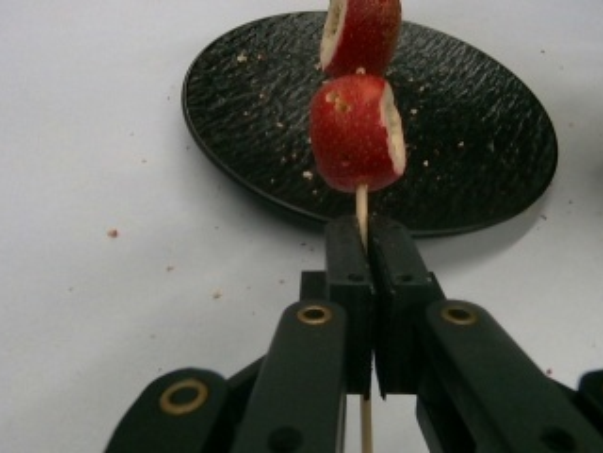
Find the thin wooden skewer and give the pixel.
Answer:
(360,202)

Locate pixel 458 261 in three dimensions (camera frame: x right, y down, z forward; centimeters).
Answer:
(7.3, 1.6, 18.6)

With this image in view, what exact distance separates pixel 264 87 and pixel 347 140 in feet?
0.573

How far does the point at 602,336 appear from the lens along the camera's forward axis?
0.166 m

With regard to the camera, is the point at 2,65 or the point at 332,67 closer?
the point at 332,67

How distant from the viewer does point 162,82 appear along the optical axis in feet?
0.854

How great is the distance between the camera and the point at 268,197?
0.563 feet

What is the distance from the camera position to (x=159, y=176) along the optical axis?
0.208 metres

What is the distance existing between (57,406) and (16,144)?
0.470 feet

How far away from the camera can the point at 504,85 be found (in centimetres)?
25.4

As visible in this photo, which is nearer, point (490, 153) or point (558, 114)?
point (490, 153)

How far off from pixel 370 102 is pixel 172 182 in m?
0.145

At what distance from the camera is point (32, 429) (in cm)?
13.2

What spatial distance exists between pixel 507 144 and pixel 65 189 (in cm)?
23.0

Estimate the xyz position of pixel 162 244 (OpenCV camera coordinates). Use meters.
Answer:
(-0.060, 0.008, 0.181)

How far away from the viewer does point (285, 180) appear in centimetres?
18.8

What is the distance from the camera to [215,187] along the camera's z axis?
20.5cm

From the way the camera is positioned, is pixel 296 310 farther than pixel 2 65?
No
